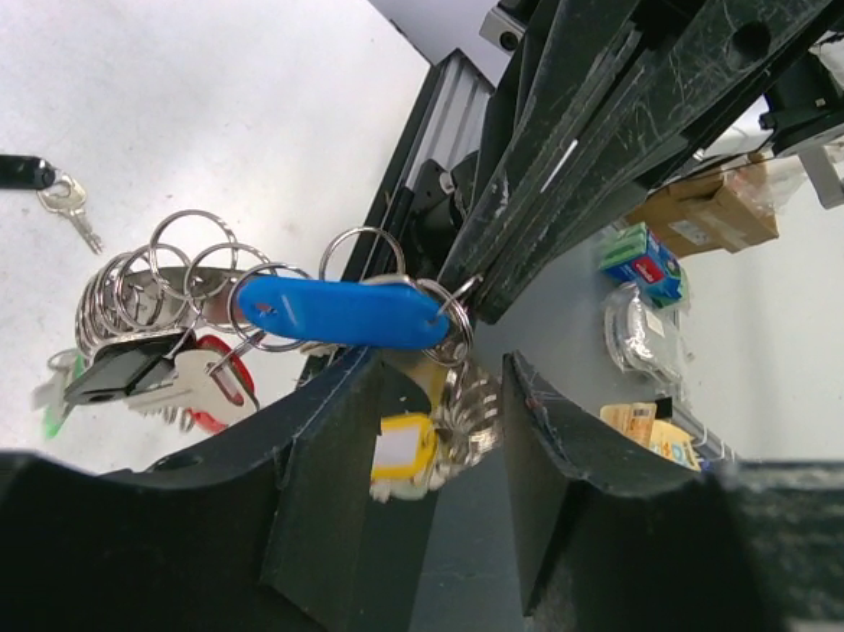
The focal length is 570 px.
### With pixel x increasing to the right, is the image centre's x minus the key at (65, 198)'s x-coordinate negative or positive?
positive

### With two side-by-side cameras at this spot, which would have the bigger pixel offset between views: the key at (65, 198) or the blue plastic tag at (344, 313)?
the blue plastic tag

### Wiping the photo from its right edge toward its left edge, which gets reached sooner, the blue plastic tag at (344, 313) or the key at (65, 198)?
the blue plastic tag

